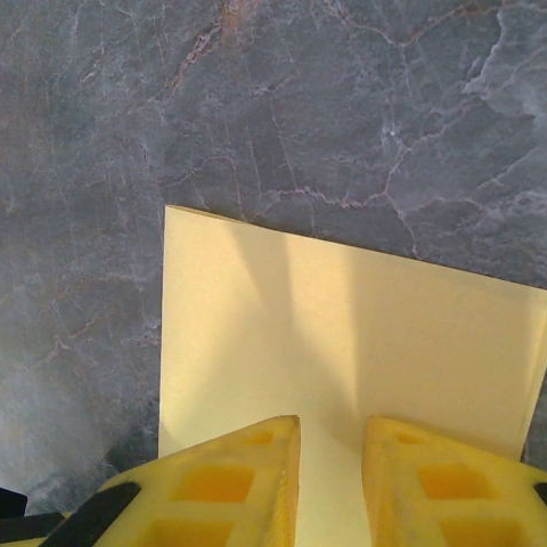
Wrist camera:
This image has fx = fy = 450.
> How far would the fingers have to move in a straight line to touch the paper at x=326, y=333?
I estimate 0.9 inches.
